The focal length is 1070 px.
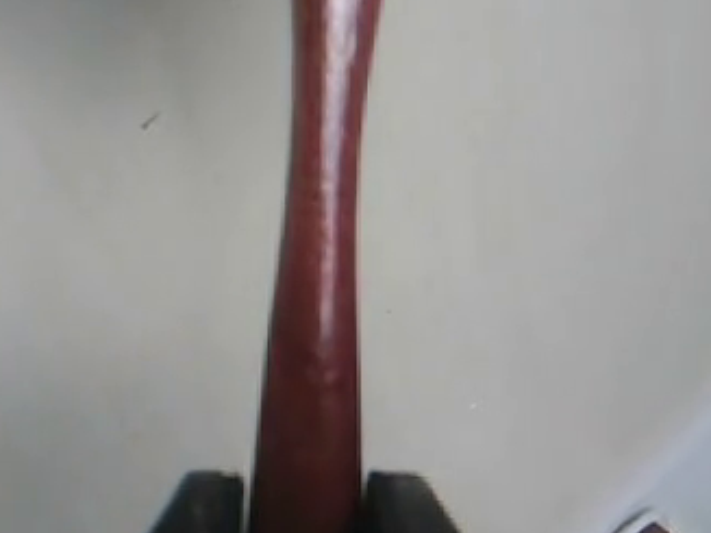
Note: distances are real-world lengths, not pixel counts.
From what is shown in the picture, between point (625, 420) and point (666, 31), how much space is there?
0.827 ft

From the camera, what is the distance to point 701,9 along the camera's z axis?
405 millimetres

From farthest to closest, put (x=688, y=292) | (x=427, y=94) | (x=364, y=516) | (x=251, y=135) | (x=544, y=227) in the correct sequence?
(x=688, y=292) > (x=544, y=227) > (x=427, y=94) > (x=251, y=135) > (x=364, y=516)

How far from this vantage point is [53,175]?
0.238m

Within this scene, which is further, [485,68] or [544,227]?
[544,227]

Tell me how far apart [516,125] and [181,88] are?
14.5 centimetres

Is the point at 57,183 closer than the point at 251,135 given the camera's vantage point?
Yes

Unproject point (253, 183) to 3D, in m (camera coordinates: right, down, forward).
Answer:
(-0.027, -0.022, 0.285)

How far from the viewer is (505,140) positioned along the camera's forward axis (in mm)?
361

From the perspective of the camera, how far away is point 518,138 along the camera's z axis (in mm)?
365

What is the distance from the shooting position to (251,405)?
34.1 cm

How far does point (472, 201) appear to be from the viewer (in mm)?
368

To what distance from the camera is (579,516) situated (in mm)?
608

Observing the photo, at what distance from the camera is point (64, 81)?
0.741ft

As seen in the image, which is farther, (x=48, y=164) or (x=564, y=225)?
(x=564, y=225)

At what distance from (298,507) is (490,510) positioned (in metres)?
0.438

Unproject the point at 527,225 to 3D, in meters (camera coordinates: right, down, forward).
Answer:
(0.064, -0.015, 0.404)

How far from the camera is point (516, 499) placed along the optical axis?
539 millimetres

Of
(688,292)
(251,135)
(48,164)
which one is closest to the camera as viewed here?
(48,164)

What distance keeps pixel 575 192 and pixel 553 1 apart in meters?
0.099

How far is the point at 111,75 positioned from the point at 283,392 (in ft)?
0.481

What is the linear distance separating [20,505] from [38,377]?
44 mm

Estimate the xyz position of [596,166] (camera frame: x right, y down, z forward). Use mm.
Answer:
(92, -38, 416)
